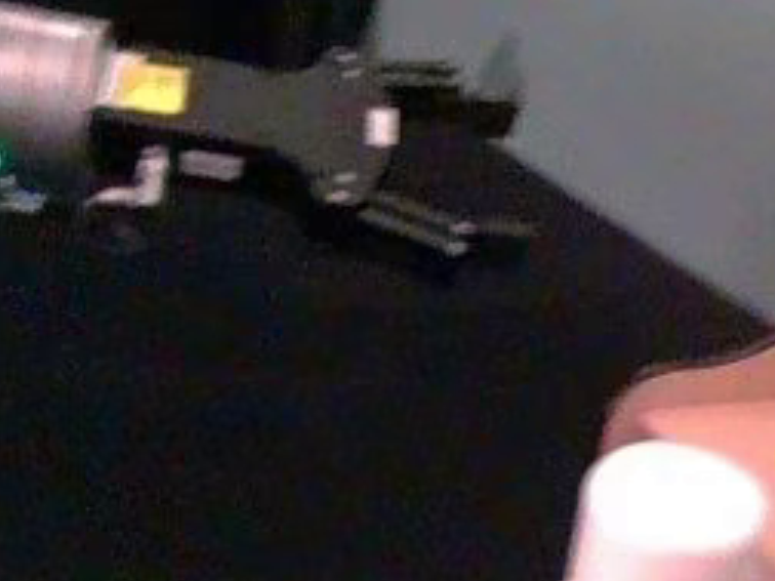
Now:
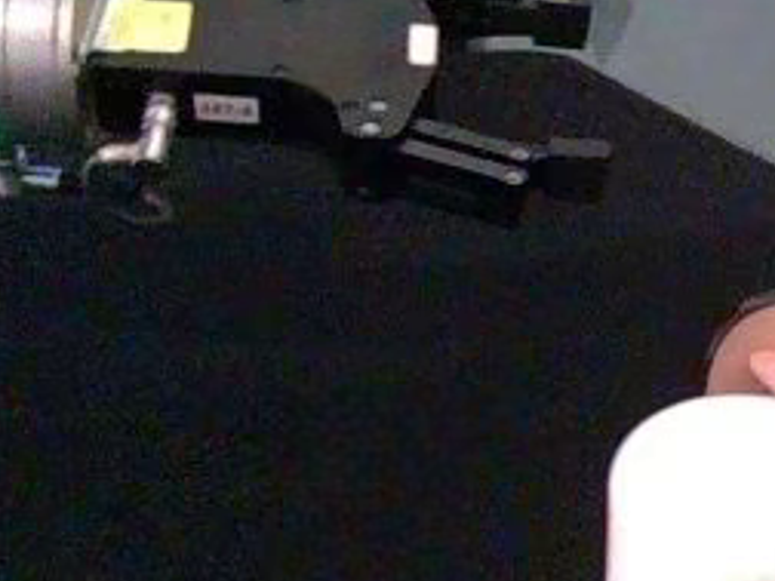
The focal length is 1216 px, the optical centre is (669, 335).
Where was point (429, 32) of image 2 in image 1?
[388, 117]
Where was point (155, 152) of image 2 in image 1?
[150, 199]
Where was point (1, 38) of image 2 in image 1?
[24, 87]
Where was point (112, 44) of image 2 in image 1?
[118, 101]
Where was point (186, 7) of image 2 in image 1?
[181, 74]
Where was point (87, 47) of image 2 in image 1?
[97, 102]
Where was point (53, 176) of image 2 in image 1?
[35, 204]
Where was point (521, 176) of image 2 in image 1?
[459, 248]
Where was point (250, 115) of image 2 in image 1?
[232, 173]
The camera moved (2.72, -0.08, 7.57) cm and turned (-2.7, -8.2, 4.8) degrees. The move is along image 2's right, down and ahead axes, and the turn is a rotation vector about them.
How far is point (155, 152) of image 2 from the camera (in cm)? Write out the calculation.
In image 1: (150, 199)
Lens distortion: small
Corrected for the turn = (150, 199) rotated by (2.7, 8.2, -4.8) degrees = (332, 184)
Parallax in x = 332 - 155 = 177 px
Pixels from centre = 332 - 669 = -337 px
Depth = (focal length * move right - pixels from centre * move ahead) / parallax = (1216 * 2.72 - (-337) * 7.57) / 177 = (3307.52 - (-2551.09)) / 177 = 5858.61 / 177 = 33.1 cm
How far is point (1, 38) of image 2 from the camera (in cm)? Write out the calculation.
In image 1: (24, 87)
Lens distortion: small
Corrected for the turn = (24, 87) rotated by (2.7, 8.2, -4.8) degrees = (208, 89)
Parallax in x = 208 - 1 = 207 px
Pixels from centre = 208 - 669 = -461 px
Depth = (focal length * move right - pixels from centre * move ahead) / parallax = (1216 * 2.72 - (-461) * 7.57) / 207 = (3307.52 - (-3489.77)) / 207 = 6797.29 / 207 = 32.8 cm
